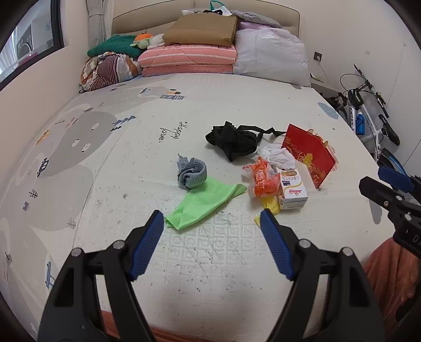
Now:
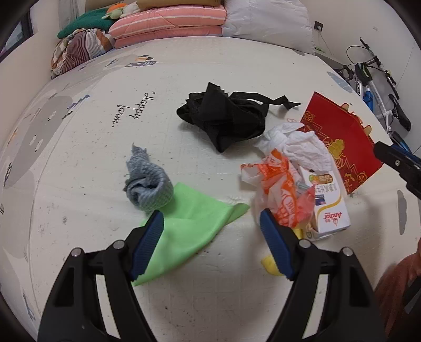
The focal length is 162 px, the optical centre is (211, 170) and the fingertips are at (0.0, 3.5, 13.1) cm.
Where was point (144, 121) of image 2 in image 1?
[182, 141]
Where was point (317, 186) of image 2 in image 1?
[285, 177]
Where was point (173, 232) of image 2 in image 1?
[204, 199]
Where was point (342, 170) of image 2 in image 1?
[312, 173]
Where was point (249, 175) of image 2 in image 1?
[246, 172]
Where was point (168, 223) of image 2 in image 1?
[201, 195]
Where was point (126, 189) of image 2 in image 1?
[180, 174]
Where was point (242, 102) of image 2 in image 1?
[244, 133]
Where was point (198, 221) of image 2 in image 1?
[218, 194]
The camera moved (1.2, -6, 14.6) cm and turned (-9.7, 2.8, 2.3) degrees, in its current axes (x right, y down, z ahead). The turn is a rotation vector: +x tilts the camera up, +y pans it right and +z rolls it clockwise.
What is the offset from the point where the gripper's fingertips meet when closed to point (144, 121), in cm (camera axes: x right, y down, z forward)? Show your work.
In image 1: (182, 141)
Lens distortion: too large to triangulate
Depth ~ 25.1 cm
Right of the camera ~ -11.6 cm
Down from the camera ~ -8.5 cm
From the fingertips = (right, down, depth) - fingertips = (-11.6, -8.5, 25.1) - (0.0, 3.5, 13.1) = (-11.6, -12.0, 12.0) cm
Between the fingers? no
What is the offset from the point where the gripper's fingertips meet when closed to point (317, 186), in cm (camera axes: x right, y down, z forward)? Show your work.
In image 1: (285, 177)
Lens distortion: too large to triangulate
Depth ~ 15.2 cm
Right of the camera ~ 11.8 cm
Down from the camera ~ 1.7 cm
From the fingertips = (right, down, depth) - fingertips = (11.8, 1.7, 15.2) - (0.0, 3.5, 13.1) = (11.8, -1.8, 2.1) cm
Between the fingers? no
